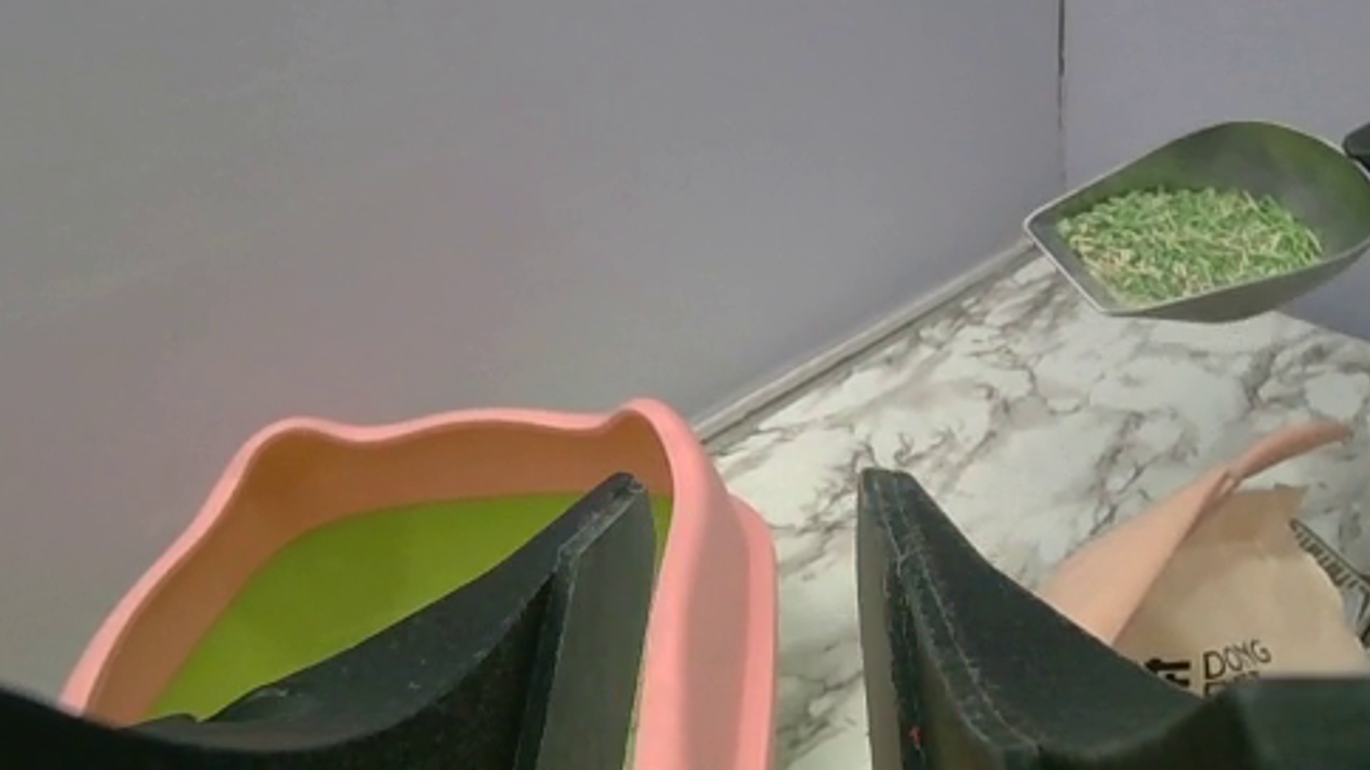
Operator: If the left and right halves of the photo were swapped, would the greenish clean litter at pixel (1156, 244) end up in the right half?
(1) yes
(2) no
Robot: (2)
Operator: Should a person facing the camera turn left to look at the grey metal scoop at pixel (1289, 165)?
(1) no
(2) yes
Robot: (2)
